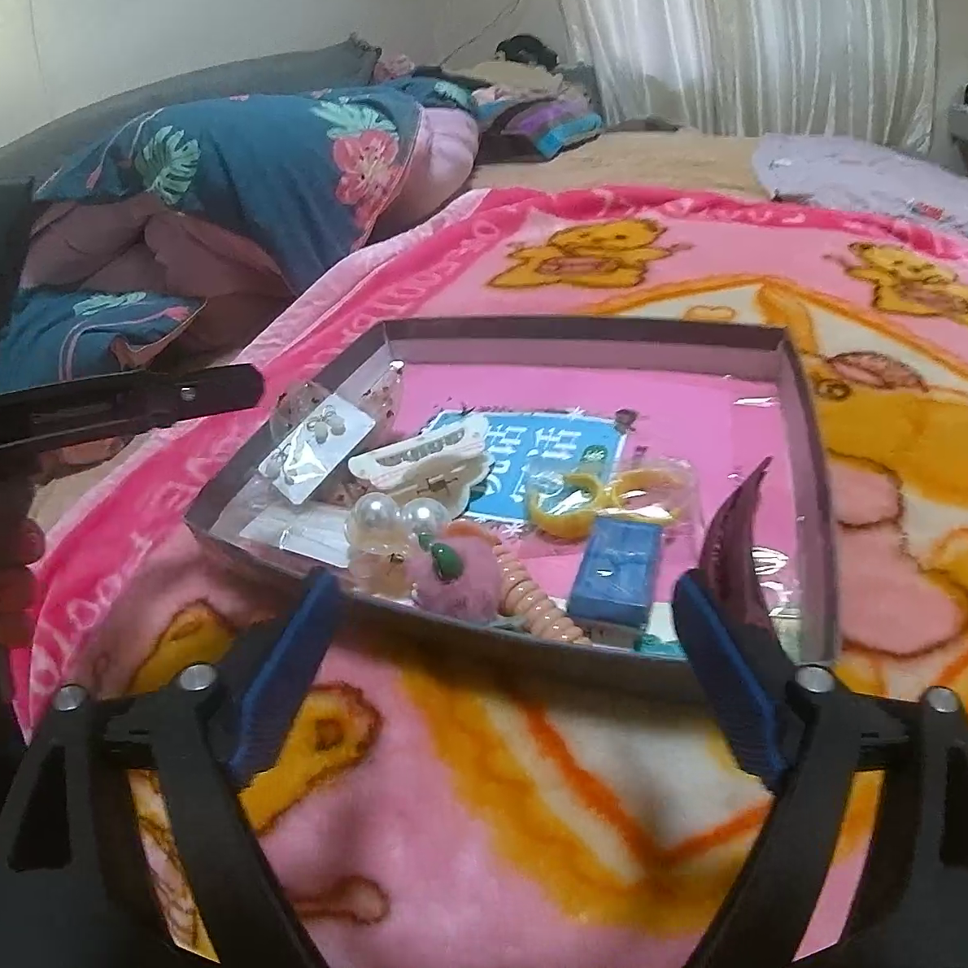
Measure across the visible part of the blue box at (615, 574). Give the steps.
Actual size ≈ 2.9 cm
Edges: (579, 567), (655, 583)
Size in pixels = sqrt((655 - 579)^2 + (583 - 567)^2) = 78 px
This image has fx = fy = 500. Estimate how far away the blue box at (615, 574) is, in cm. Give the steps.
Depth = focal length * actual size / size in pixels = 500 * 2.9 / 78 = 18.6 cm
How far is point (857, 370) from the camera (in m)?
0.28
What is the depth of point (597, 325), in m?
0.32
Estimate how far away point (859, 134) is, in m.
1.68
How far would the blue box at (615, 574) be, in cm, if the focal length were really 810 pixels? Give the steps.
Depth = focal length * actual size / size in pixels = 810 * 2.9 / 78 = 30.1 cm
